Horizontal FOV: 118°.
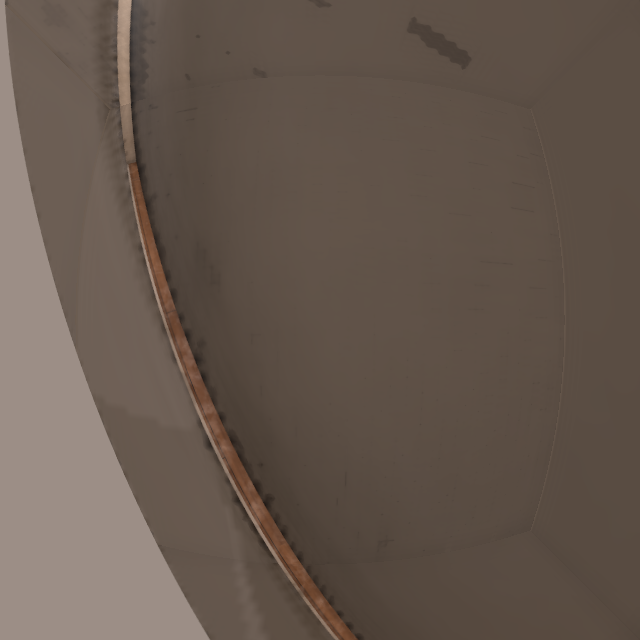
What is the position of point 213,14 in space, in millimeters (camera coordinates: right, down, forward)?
(-60, -173, 108)

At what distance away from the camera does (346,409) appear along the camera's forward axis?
0.125 metres

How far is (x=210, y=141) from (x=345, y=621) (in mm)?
1088

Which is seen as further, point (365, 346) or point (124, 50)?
point (124, 50)

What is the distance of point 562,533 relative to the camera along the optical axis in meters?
0.047

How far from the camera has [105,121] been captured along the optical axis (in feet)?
0.232

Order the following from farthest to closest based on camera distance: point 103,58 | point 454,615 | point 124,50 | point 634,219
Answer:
point 124,50 > point 454,615 > point 103,58 > point 634,219

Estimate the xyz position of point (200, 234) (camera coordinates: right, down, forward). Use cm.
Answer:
(-11.0, -7.9, 26.6)

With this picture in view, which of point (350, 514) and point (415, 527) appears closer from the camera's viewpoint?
point (415, 527)

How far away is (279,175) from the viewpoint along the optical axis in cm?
10.9

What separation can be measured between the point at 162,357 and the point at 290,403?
9.6 centimetres

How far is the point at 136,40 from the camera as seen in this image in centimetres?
51.8

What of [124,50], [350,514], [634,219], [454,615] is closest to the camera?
[634,219]

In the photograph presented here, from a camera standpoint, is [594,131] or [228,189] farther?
[228,189]

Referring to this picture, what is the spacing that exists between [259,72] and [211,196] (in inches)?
4.59

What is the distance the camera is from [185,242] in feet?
1.197

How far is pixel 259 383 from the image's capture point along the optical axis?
0.245 m

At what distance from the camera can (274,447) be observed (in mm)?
294

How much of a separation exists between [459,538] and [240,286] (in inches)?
7.22

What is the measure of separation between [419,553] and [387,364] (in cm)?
10.0

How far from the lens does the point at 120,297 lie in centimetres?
4.2

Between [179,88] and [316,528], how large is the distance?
456 mm

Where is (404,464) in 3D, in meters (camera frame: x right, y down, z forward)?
(0.030, 0.052, 0.100)
